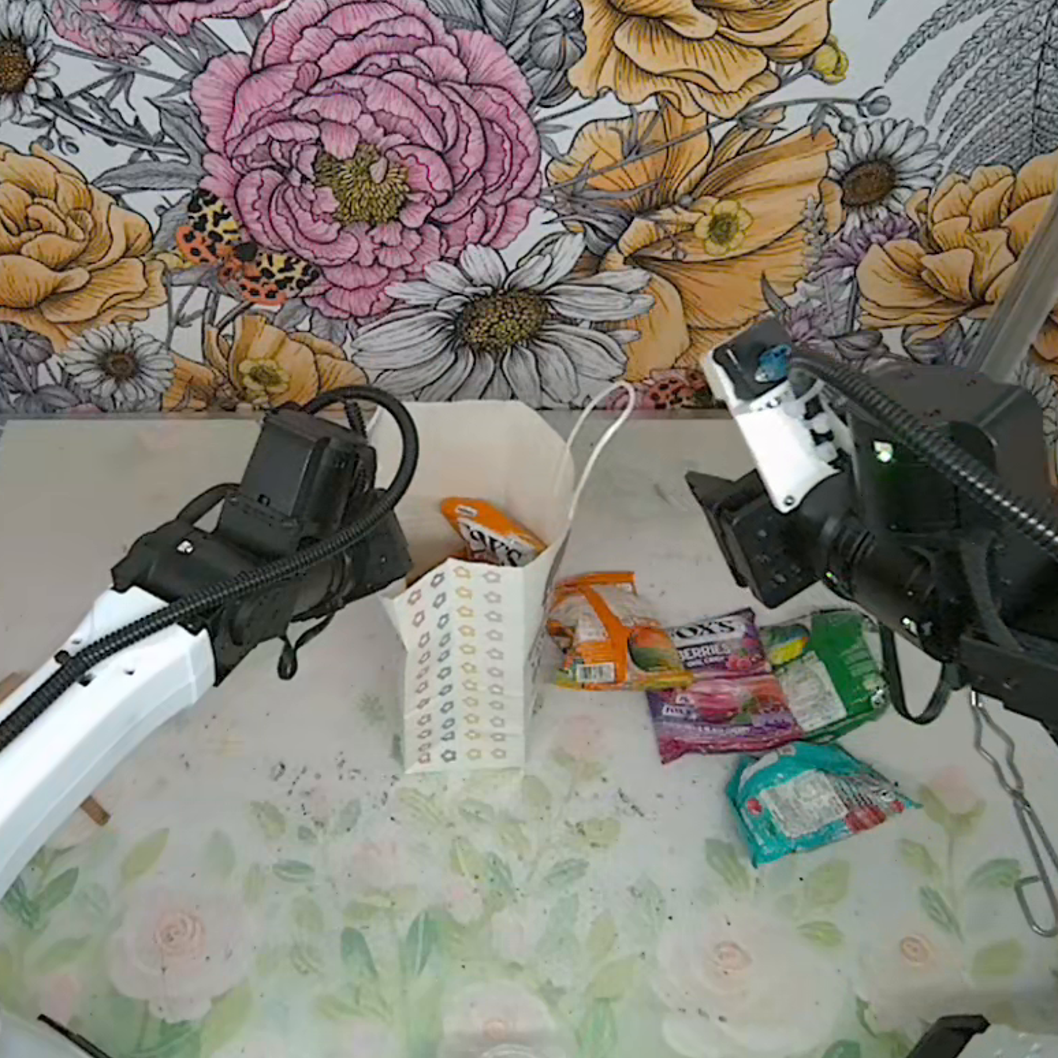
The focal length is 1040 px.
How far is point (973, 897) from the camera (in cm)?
88.4
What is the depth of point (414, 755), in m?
0.930
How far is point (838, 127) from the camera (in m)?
1.000
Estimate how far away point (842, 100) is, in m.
0.980
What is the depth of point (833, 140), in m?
1.007
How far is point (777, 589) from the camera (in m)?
0.558
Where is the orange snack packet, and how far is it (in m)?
(602, 634), 0.978 m
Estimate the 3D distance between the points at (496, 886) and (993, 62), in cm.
86.6
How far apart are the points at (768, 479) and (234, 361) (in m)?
0.814
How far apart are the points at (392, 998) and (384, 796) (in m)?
0.172
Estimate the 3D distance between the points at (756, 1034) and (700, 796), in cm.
19.7
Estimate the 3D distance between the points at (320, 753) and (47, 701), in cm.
49.3
